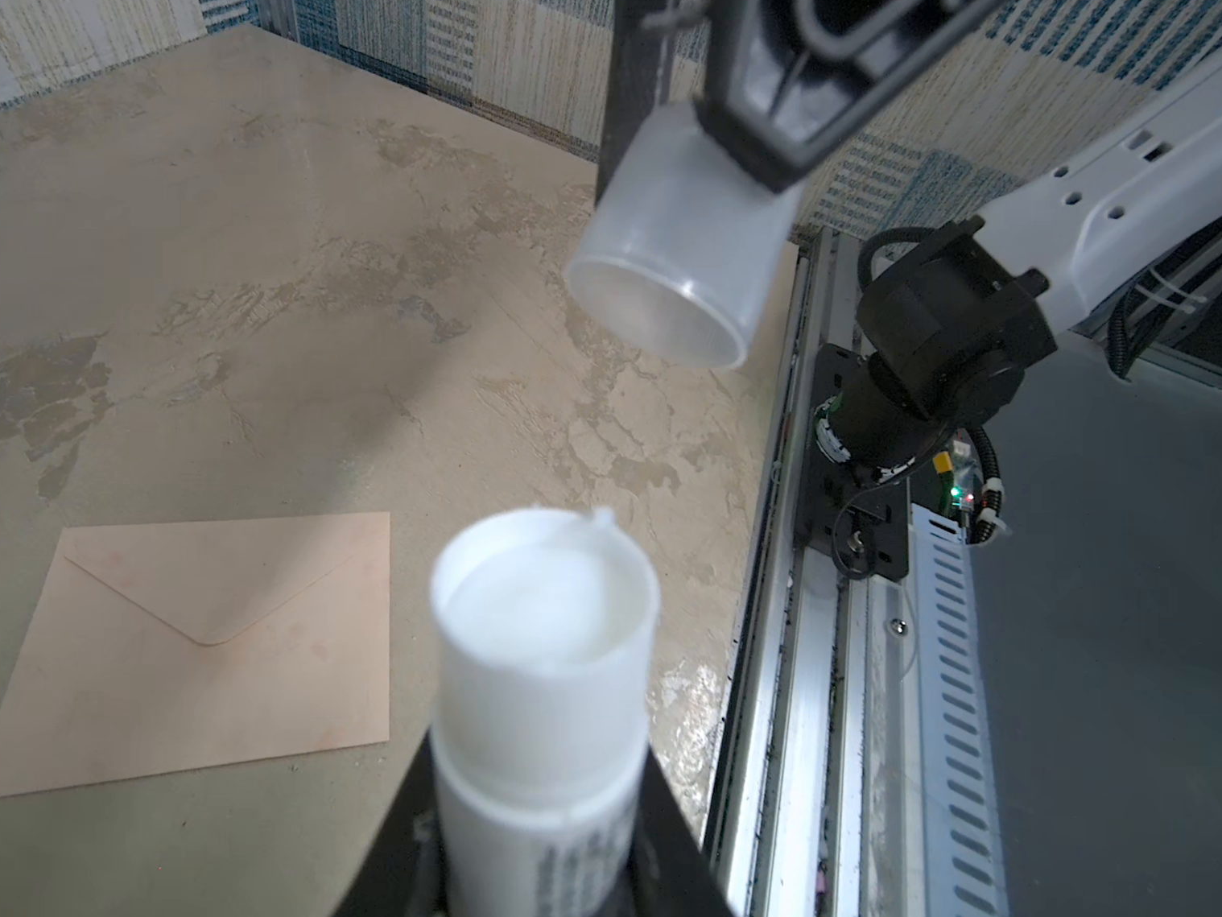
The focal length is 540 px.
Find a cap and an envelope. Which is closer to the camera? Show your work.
Cap: at (674, 244), depth ≈ 6.7 cm
Envelope: at (188, 664), depth ≈ 25.3 cm
Comparison: 6.7 < 25.3
Answer: cap
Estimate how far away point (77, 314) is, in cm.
36.2
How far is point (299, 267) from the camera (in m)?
0.42
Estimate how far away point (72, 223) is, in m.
0.41
